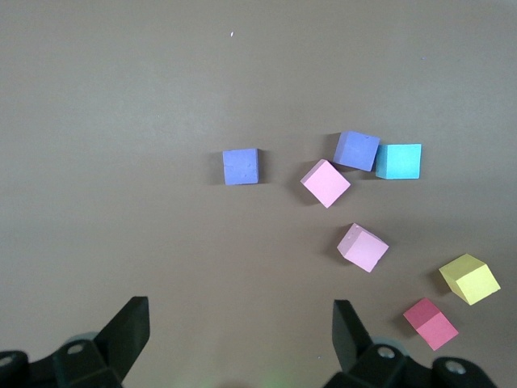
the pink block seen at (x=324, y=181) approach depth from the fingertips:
16 inches
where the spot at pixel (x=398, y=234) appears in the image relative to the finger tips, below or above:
Above
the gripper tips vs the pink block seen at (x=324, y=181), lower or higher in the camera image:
Lower
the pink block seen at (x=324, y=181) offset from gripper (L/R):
Right 5 inches
